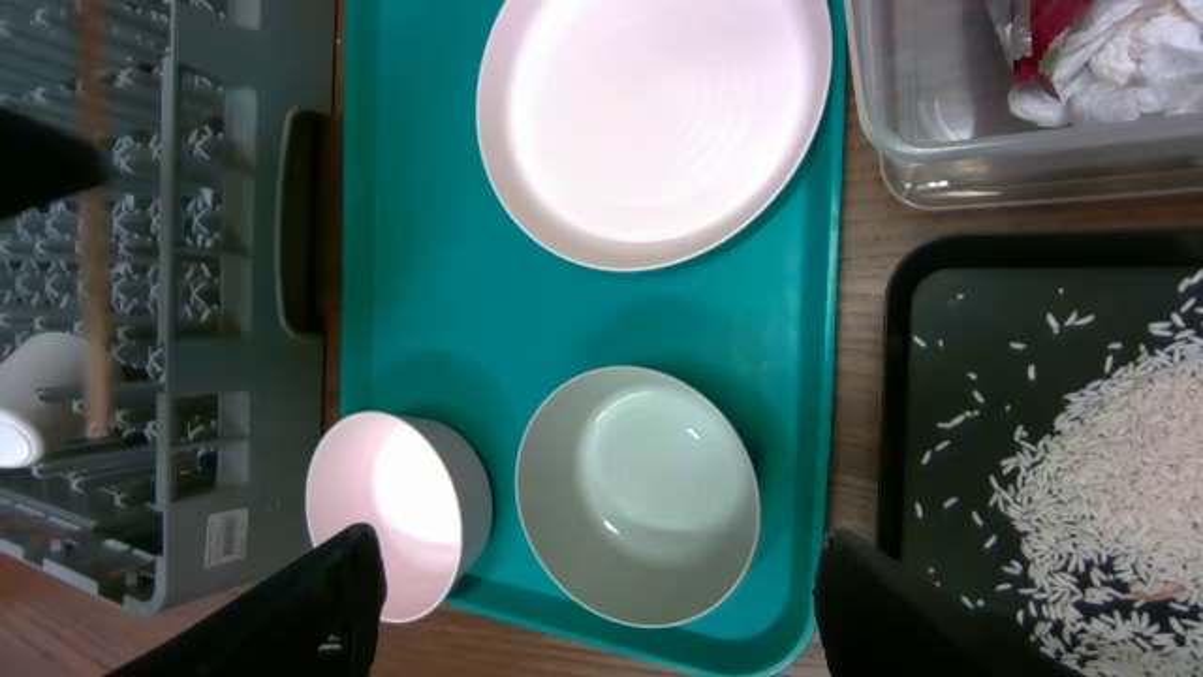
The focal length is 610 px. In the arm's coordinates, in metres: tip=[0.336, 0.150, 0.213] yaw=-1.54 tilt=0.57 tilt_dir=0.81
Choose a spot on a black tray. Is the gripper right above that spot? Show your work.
Black tray: at (1117, 271)
Where the gripper would land: (785, 397)
Gap right in the image: about 0.125 m
Gap up in the image: about 0.057 m
Image right, in the arm's axes = (cos(yaw), sin(yaw)) = (cos(-1.54), sin(-1.54)) = (0.031, -1.000)
Image up, in the arm's axes = (-sin(yaw), cos(yaw)) = (1.000, 0.031)
Move = gap right * image right + gap up * image up = 0.125 * (0.031, -1.000) + 0.057 * (1.000, 0.031) = (0.061, -0.123) m
Goal = tip + move = (0.336, 0.150) + (0.061, -0.123) = (0.397, 0.027) m
Distance to move = sqrt(0.061^2 + (-0.123)^2) = 0.137 m
Lined up (within 0.02 m)? 0.137 >= 0.02, so no
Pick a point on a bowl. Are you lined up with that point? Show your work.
Bowl: at (636, 476)
Where the gripper would land: (785, 397)
Gap right in the image: about -0.074 m
Gap up in the image: about -0.046 m
Image right, in the arm's axes = (cos(yaw), sin(yaw)) = (cos(-1.54), sin(-1.54)) = (0.031, -1.000)
Image up, in the arm's axes = (-sin(yaw), cos(yaw)) = (1.000, 0.031)
Move = gap right * image right + gap up * image up = -0.074 * (0.031, -1.000) + (-0.046) * (1.000, 0.031) = (-0.048, 0.073) m
Goal = tip + move = (0.336, 0.150) + (-0.048, 0.073) = (0.288, 0.223) m
Distance to move = sqrt((-0.048)^2 + 0.073^2) = 0.087 m
Lined up (within 0.02 m)? 0.087 >= 0.02, so no
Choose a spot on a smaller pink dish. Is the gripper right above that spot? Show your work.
Smaller pink dish: at (399, 480)
Where the gripper would land: (785, 397)
Gap right in the image: about -0.234 m
Gap up in the image: about -0.068 m
Image right, in the arm's axes = (cos(yaw), sin(yaw)) = (cos(-1.54), sin(-1.54)) = (0.031, -1.000)
Image up, in the arm's axes = (-sin(yaw), cos(yaw)) = (1.000, 0.031)
Move = gap right * image right + gap up * image up = -0.234 * (0.031, -1.000) + (-0.068) * (1.000, 0.031) = (-0.075, 0.232) m
Goal = tip + move = (0.336, 0.150) + (-0.075, 0.232) = (0.261, 0.382) m
Distance to move = sqrt((-0.075)^2 + 0.232^2) = 0.244 m
Lined up (within 0.02 m)? 0.244 >= 0.02, so no
